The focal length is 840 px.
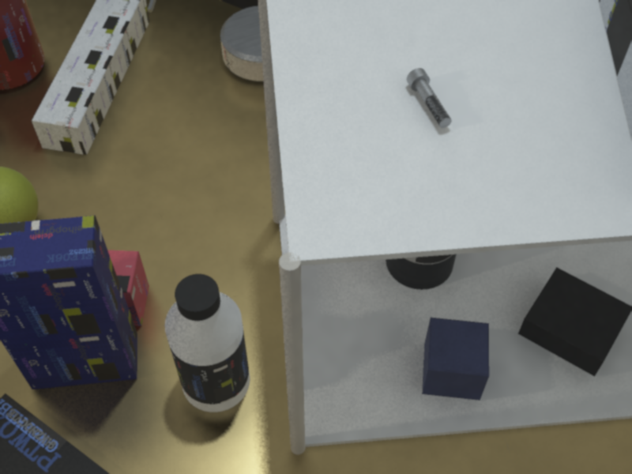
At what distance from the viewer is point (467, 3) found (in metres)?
0.56

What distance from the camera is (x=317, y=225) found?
0.45 m

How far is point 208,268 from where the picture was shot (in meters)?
0.75

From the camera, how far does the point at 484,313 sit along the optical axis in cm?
71.4

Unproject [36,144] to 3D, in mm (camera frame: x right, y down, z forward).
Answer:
(-274, -91, 829)

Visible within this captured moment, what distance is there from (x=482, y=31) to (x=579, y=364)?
0.29 metres

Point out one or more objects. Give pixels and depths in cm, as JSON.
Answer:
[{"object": "bottle", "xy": [208, 344], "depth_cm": 58.7}, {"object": "cube", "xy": [456, 359], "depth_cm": 63.9}, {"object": "box", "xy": [91, 75], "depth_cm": 82.8}, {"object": "bolt", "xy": [428, 95], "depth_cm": 49.3}]

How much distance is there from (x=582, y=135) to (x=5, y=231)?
37.3 centimetres

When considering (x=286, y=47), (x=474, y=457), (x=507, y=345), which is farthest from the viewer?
(x=507, y=345)

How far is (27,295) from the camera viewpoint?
56.6 centimetres

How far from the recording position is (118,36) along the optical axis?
860mm

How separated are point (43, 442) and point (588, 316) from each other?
0.43m

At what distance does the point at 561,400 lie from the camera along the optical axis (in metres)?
0.67

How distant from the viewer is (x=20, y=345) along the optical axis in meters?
0.62

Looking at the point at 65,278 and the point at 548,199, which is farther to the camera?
the point at 65,278

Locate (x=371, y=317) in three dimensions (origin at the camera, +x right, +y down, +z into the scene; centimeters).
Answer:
(4.7, 6.8, 71.1)

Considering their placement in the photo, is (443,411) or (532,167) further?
(443,411)

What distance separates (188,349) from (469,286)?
10.44 inches
